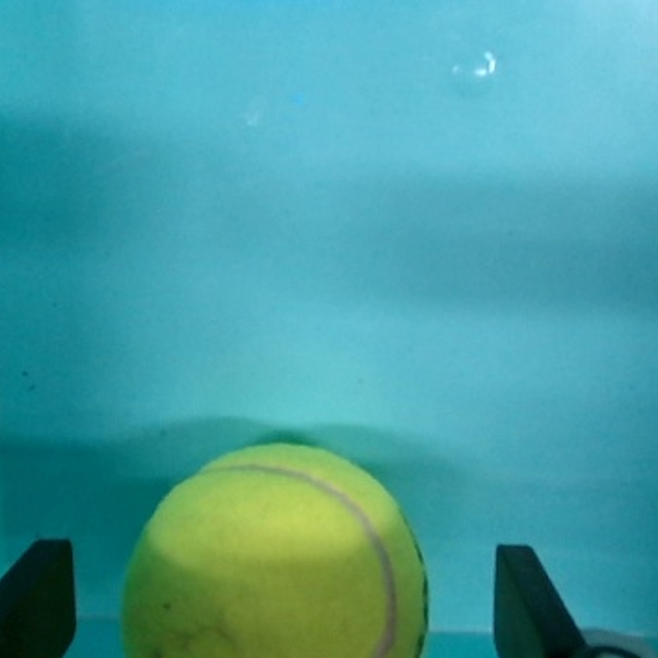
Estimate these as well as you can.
The distance separating the tennis ball located at (277, 592) from the fingertips is 26mm.
